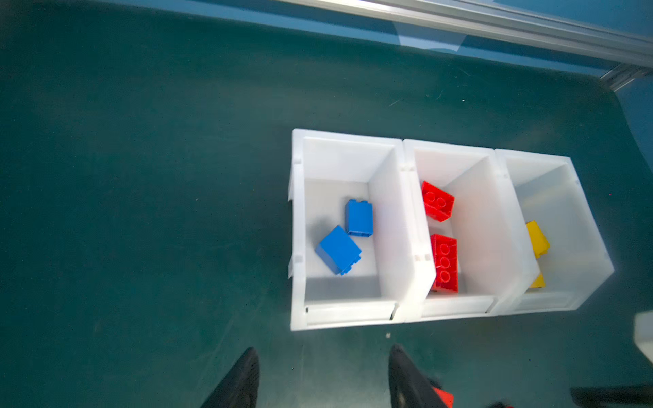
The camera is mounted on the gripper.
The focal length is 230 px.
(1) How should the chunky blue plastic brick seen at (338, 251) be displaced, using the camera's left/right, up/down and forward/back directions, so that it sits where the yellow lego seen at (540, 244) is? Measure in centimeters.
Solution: 27.1 cm right, 0.1 cm up and 5.6 cm forward.
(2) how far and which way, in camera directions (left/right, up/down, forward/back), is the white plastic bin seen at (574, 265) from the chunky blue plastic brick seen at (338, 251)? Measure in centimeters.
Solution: 29.7 cm right, 2.2 cm down and 3.8 cm forward.
